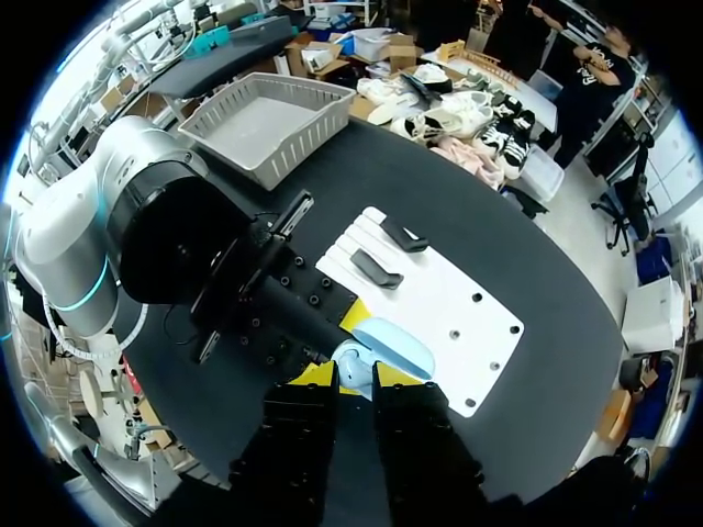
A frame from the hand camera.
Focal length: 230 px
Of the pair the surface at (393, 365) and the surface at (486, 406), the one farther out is the surface at (486, 406).
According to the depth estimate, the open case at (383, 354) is 0.109 m from the camera.
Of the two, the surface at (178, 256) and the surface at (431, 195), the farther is the surface at (431, 195).
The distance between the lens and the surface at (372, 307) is 0.290 m.
